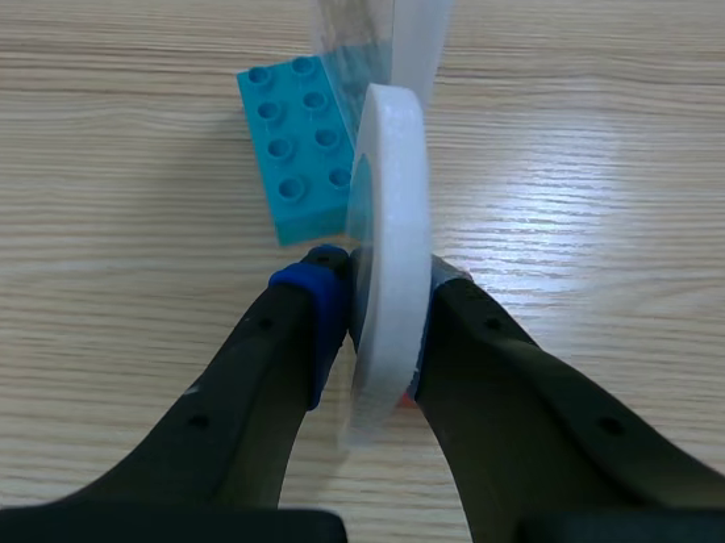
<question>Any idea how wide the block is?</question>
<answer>3.1 cm wide.</answer>
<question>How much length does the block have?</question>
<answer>Approximately 6.4 cm.</answer>
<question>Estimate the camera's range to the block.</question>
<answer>The camera is 17.4 cm from the block.</answer>
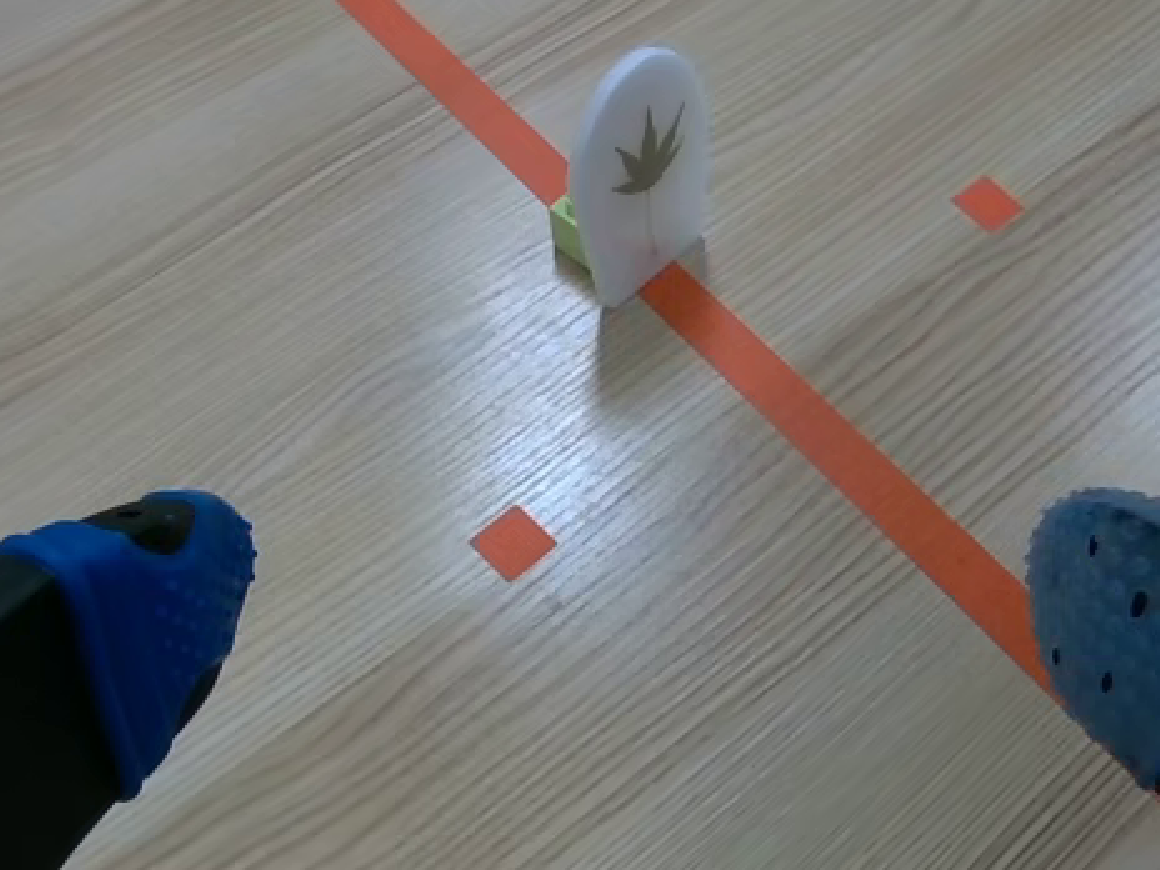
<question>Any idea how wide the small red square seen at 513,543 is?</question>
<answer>2.0 cm wide.</answer>
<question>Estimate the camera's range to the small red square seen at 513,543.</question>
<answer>The camera is 31.2 cm from the small red square seen at 513,543.</answer>
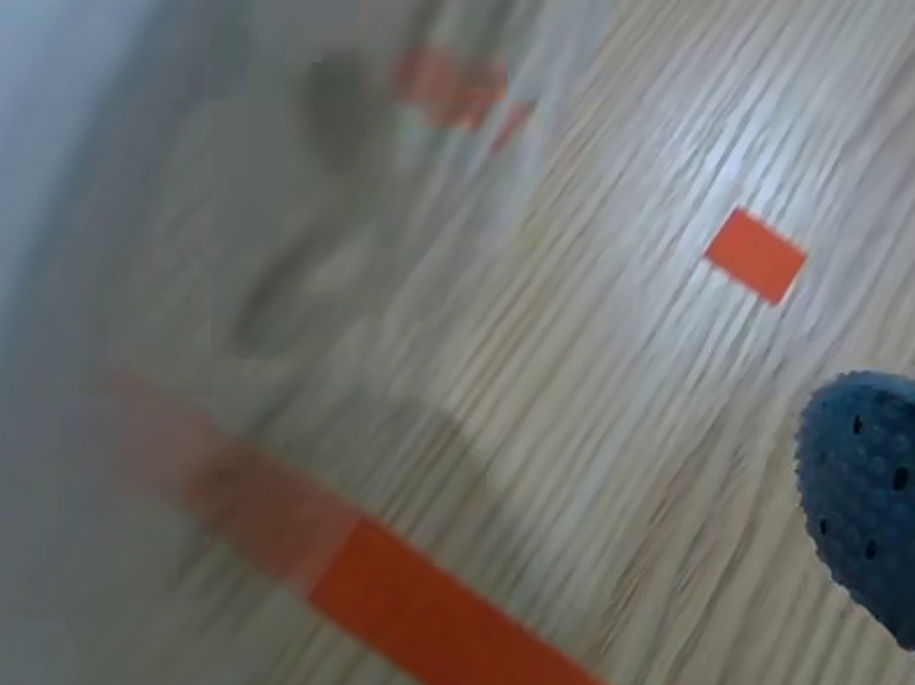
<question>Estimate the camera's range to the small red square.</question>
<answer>The camera is 21.0 cm from the small red square.</answer>
